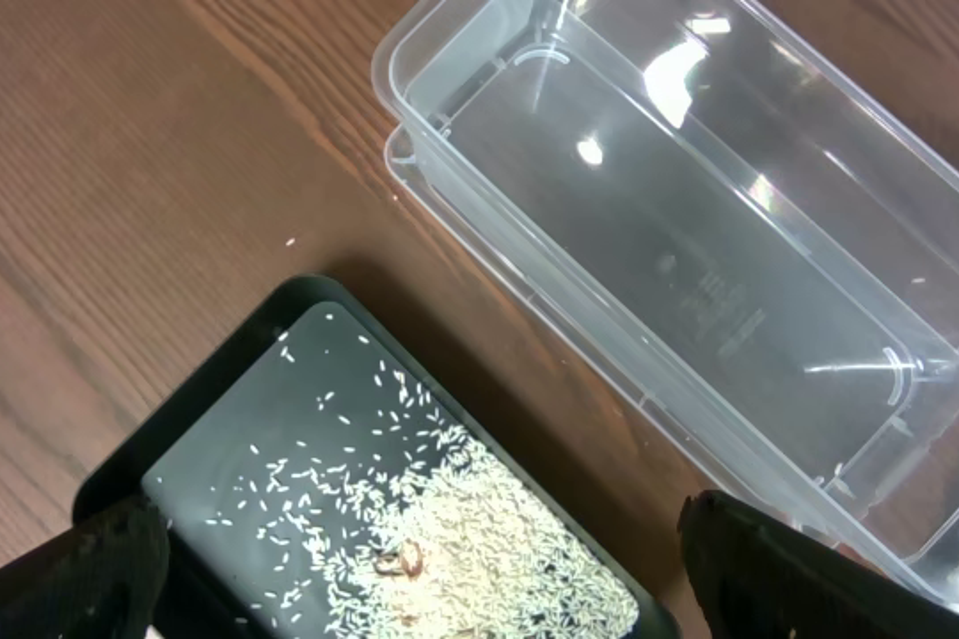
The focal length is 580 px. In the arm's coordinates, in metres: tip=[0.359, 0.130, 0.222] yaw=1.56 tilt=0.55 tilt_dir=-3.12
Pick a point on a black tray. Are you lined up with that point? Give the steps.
Black tray: pixel (198, 611)
Spot straight below the gripper: (421, 420)
Offset right in the picture ≈ -0.123 m
Offset up in the picture ≈ -0.106 m
Picture right, in the arm's axes = (cos(yaw), sin(yaw)) = (cos(1.56), sin(1.56)) = (0.011, 1.000)
Picture up, in the arm's axes = (-sin(yaw), cos(yaw)) = (-1.000, 0.011)
Move = offset right * picture right + offset up * picture up = -0.123 * (0.011, 1.000) + (-0.106) * (-1.000, 0.011) = (0.105, -0.124) m
Goal = tip + move = (0.359, 0.130) + (0.105, -0.124) = (0.464, 0.006) m
Length of the move = sqrt(0.105^2 + (-0.124)^2) = 0.162 m
Lined up (within 0.02 m)? 0.162 >= 0.02, so no
